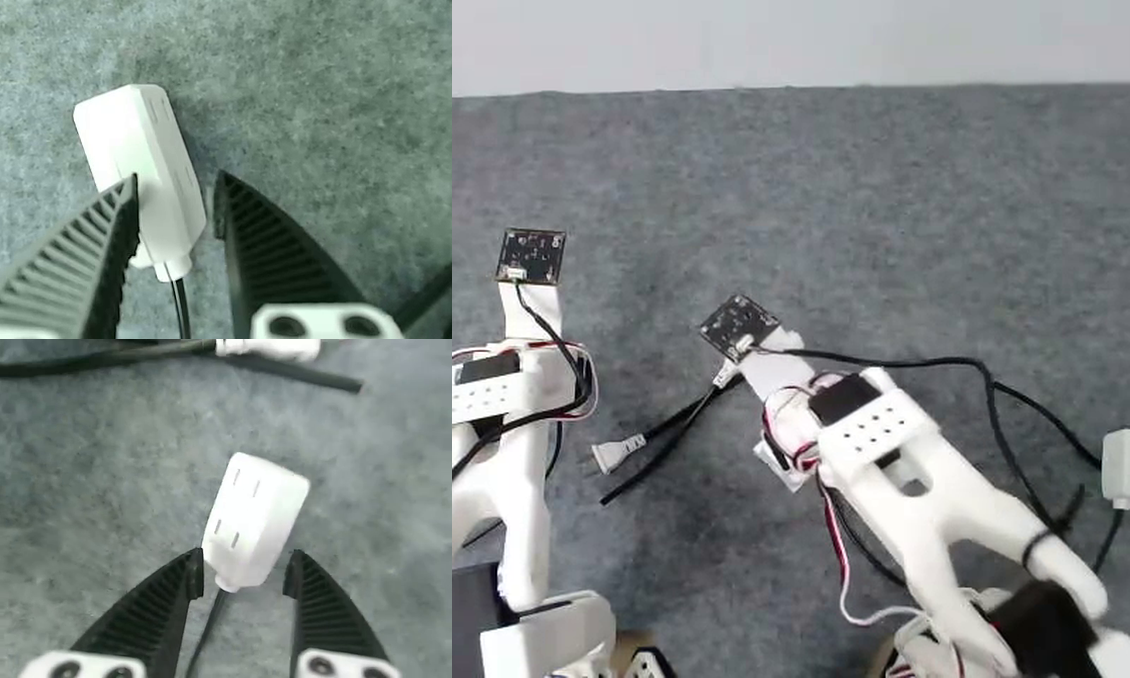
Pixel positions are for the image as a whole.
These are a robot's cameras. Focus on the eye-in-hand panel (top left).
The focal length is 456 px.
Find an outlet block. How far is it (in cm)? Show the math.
Position in the image: (139, 159)
Edges: (114, 91), (181, 277)
Size in pixels = sqrt((181 - 114)^2 + (277 - 91)^2) = 198 px
Real size ≈ 5.7 cm
Depth = focal length * real size / size in pixels = 456 * 5.7 / 198 = 13.1 cm
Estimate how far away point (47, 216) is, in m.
0.153
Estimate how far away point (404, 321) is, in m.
0.142
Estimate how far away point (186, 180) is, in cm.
13.8
